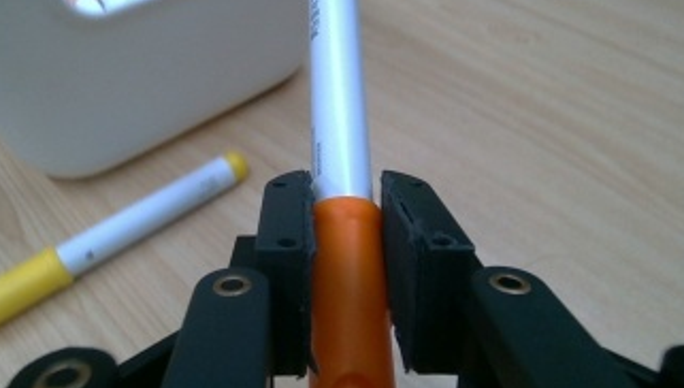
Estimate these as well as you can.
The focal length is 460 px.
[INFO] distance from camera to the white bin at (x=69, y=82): 166 mm
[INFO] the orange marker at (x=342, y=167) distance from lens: 94 mm
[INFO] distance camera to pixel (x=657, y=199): 239 mm
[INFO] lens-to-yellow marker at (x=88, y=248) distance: 182 mm
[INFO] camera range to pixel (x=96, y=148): 198 mm
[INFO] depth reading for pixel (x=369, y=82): 276 mm
